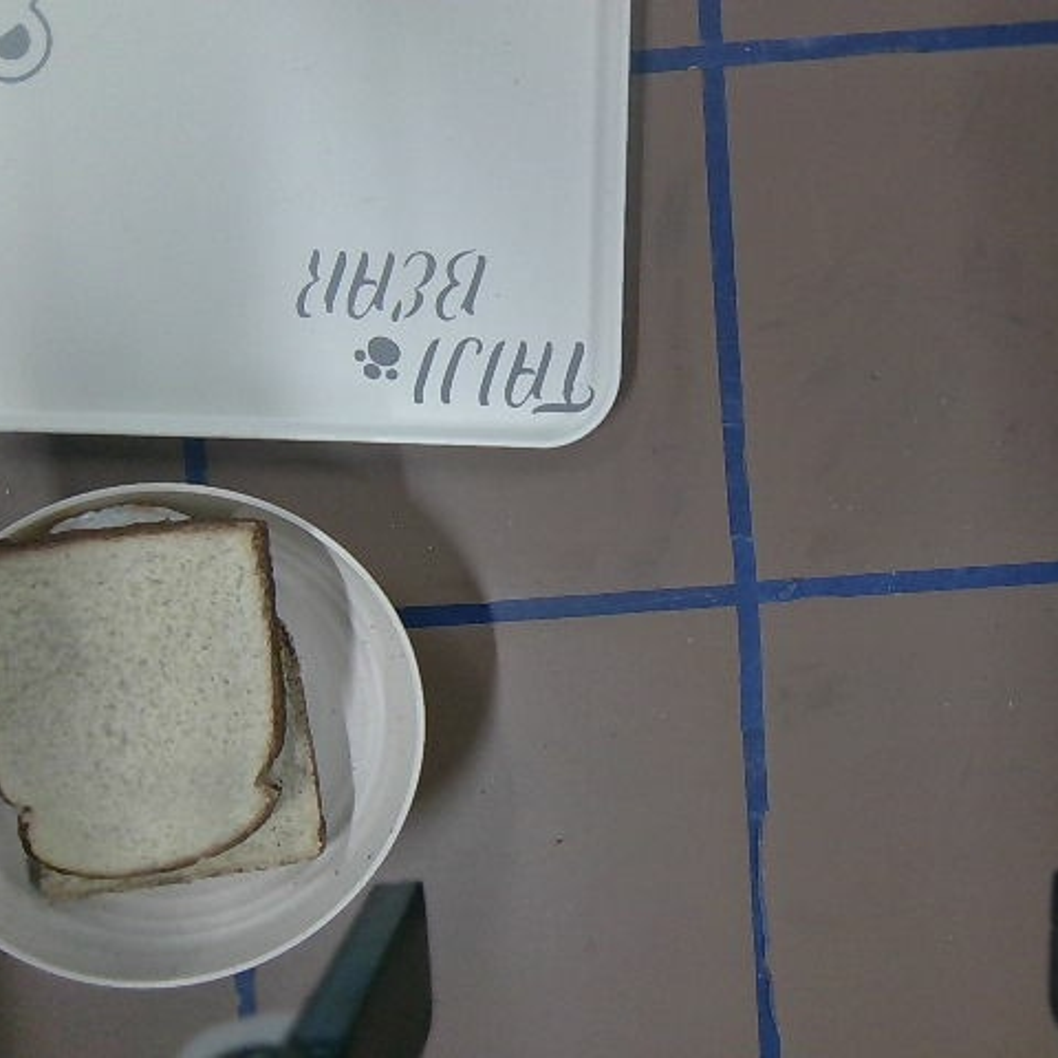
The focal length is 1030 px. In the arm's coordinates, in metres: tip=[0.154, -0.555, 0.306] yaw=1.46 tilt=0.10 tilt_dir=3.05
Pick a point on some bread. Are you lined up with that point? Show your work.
Bread: at (126, 644)
Spot straight below the gripper: (687, 650)
Offset right in the image: about -0.227 m
Offset up in the image: about 0.015 m
Image right, in the arm's axes = (cos(yaw), sin(yaw)) = (cos(1.46), sin(1.46)) = (0.111, 0.994)
Image up, in the arm's axes = (-sin(yaw), cos(yaw)) = (-0.994, 0.111)
Move = offset right * image right + offset up * image up = -0.227 * (0.111, 0.994) + 0.015 * (-0.994, 0.111) = (-0.040, -0.224) m
Goal = tip + move = (0.154, -0.555) + (-0.040, -0.224) = (0.114, -0.779) m
Distance to move = sqrt((-0.040)^2 + (-0.224)^2) = 0.228 m
Lined up (within 0.02 m)? 0.228 >= 0.02, so no
